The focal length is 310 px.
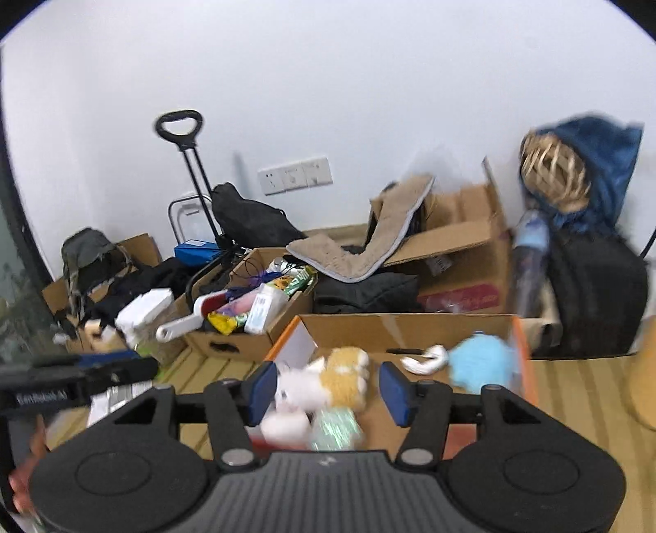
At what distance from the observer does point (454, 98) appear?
0.647 meters

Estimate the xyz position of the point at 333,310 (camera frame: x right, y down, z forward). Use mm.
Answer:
(6, 24, 518)

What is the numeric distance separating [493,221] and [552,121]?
480 mm

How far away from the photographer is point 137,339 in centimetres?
49.0

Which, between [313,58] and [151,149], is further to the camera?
[151,149]

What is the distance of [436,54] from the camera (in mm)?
591

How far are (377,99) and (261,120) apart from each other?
381 mm

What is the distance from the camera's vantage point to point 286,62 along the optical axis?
723 millimetres

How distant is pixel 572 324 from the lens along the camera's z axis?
0.322m

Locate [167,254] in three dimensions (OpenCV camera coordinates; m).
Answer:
(-0.787, -0.201, 1.327)

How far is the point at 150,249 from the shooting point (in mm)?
1322

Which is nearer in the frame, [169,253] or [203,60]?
[203,60]

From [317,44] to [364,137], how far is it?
1.103 feet

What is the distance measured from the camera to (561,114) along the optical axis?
540mm

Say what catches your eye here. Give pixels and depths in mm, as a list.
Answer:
- crumpled white cloth (428, 365): 389 mm
- yellow plush (348, 377): 361 mm
- blue plush (481, 363): 344 mm
- white plush (295, 386): 361 mm

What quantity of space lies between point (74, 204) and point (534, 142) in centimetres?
215.3

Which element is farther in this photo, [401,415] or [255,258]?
[255,258]

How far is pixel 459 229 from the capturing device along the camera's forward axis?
0.480 m
